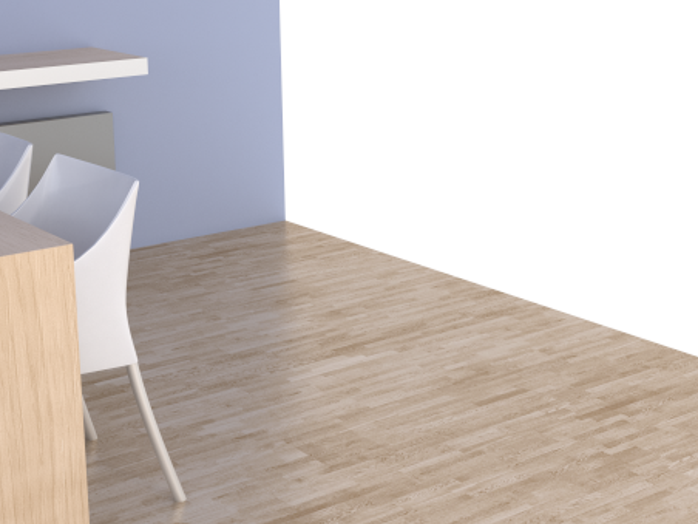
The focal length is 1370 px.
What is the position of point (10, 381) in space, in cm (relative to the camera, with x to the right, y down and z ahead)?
(-70, 24, 288)

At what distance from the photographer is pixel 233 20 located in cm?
571

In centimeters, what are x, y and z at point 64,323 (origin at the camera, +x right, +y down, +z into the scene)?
(-60, 13, 292)

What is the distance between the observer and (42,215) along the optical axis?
348 cm

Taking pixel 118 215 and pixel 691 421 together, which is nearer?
pixel 118 215

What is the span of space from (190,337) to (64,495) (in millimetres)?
1553

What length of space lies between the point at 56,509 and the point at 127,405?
0.97 m

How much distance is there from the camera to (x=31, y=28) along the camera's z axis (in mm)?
5190

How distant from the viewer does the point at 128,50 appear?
545cm

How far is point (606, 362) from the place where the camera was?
13.9ft

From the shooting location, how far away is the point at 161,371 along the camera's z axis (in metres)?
4.23

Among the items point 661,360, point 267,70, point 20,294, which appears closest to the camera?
point 20,294

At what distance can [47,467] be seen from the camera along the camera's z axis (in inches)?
117

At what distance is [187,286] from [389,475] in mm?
1832

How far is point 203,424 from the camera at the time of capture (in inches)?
150

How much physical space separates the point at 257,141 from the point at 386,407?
225cm

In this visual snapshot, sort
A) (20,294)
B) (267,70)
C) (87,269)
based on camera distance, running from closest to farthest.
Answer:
(20,294) → (87,269) → (267,70)

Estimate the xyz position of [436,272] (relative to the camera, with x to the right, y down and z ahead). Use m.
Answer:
(0.33, 0.04, 5.23)

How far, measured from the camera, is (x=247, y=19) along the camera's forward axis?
5.75 meters

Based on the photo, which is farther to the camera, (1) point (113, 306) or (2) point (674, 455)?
(2) point (674, 455)

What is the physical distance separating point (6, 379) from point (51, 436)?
0.57 ft

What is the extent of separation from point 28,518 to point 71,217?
2.68 ft

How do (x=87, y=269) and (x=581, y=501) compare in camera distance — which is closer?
(x=87, y=269)
